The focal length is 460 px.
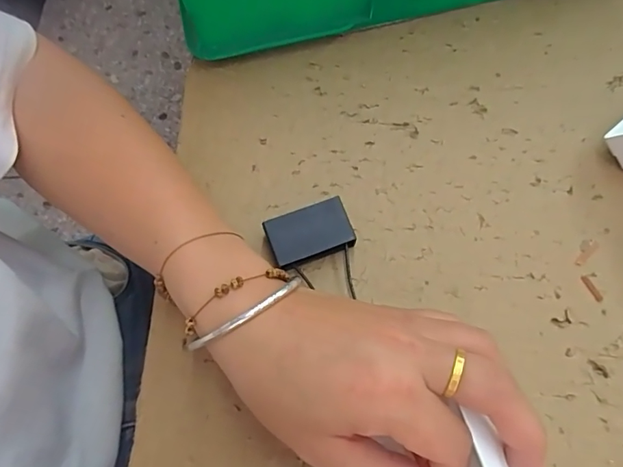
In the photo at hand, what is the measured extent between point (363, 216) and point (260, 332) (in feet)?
0.383

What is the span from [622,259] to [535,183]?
0.212ft

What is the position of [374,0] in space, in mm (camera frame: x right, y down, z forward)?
(44, -163, 318)

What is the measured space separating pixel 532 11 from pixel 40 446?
434 mm

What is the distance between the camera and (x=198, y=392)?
0.242m

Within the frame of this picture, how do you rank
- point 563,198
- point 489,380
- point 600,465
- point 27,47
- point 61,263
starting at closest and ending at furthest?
point 489,380 < point 600,465 < point 27,47 < point 563,198 < point 61,263

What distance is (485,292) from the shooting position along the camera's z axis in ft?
0.842

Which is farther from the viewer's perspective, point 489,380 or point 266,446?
point 266,446

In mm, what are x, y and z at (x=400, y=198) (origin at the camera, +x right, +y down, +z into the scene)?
(56, -22, 284)

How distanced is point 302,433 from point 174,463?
0.088m

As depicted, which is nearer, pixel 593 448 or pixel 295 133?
pixel 593 448

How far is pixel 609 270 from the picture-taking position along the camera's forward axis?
25.9 centimetres

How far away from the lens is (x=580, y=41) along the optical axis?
0.332 m

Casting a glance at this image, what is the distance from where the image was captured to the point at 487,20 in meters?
0.347

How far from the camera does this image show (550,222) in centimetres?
27.3

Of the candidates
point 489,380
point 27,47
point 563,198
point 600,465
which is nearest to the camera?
point 489,380

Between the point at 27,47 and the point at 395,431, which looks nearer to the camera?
the point at 395,431

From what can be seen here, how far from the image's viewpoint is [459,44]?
339 mm

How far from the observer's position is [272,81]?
329mm

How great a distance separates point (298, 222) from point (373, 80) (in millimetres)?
133

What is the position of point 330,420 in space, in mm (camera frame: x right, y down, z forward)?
(7, 70, 171)

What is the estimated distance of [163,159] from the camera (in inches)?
9.78

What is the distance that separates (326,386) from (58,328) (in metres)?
0.181
